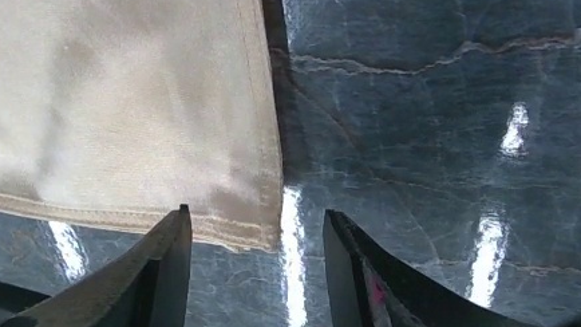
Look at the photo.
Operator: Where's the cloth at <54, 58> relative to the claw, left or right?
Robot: left
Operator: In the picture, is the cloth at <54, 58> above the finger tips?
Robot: yes
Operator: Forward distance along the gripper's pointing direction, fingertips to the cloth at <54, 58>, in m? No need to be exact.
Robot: about 0.05 metres
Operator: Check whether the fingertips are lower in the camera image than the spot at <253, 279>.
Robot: no
